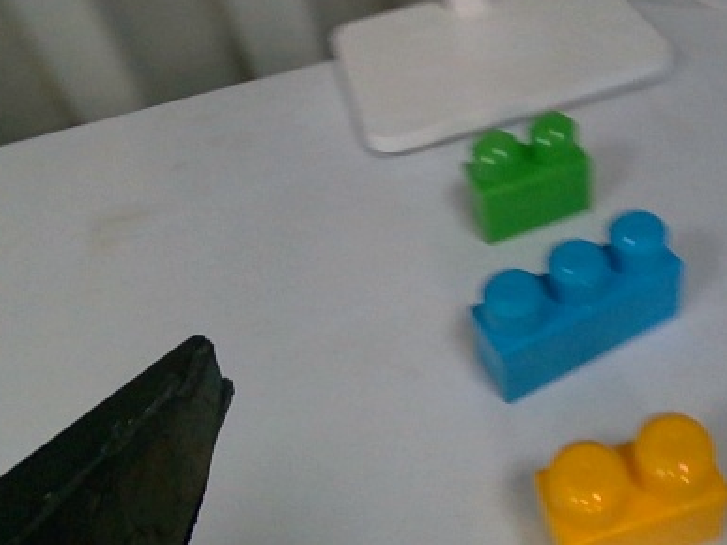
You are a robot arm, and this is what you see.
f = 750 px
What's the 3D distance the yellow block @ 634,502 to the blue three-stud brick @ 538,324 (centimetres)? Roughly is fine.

8

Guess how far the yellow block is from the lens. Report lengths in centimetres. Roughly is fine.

25

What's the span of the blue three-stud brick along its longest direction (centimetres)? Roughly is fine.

10

